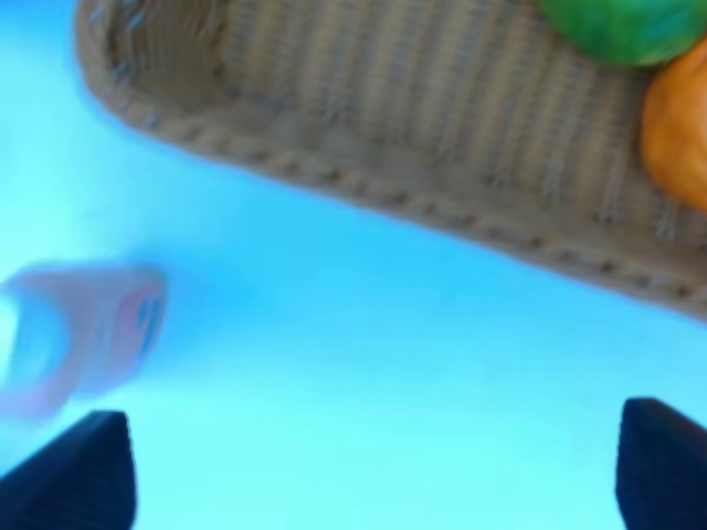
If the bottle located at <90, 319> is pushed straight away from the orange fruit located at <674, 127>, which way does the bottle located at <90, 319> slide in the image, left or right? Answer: Left
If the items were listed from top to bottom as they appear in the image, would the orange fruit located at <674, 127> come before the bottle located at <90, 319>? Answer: Yes
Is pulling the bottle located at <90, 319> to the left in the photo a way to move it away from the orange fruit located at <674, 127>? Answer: Yes
